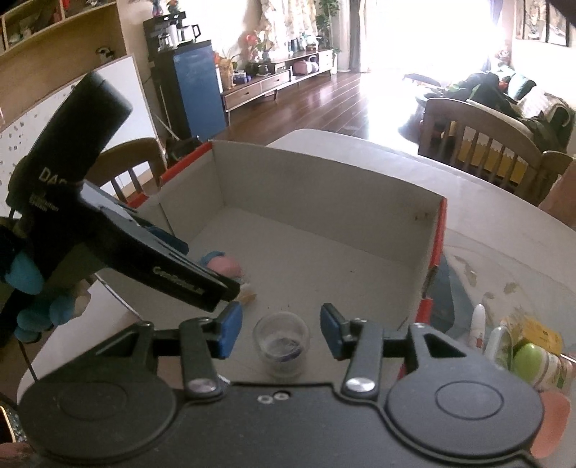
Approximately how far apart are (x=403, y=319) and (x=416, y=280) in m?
0.045

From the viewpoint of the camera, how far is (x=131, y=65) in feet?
4.207

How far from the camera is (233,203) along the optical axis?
1.294ft

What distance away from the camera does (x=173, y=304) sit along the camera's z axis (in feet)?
0.959

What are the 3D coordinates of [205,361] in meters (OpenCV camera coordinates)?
(-0.021, 0.032, 0.067)

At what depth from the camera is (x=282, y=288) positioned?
297 mm

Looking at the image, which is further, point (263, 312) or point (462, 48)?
point (462, 48)

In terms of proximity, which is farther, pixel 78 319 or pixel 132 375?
pixel 78 319

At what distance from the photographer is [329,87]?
3.163m

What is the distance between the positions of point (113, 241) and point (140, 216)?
0.154m

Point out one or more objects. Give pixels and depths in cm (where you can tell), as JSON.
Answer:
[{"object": "pale table", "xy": [504, 230], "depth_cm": 32.7}, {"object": "bright window", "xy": [432, 36]}, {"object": "small clear cup", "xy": [282, 341]}]

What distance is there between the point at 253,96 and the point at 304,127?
70.0 centimetres

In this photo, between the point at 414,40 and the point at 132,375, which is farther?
the point at 414,40

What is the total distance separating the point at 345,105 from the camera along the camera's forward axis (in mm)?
2641

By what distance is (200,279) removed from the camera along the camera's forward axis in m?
0.168

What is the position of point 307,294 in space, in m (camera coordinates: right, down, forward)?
(0.026, 0.054, 0.290)

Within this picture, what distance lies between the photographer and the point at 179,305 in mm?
291

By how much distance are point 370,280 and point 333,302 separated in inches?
2.04
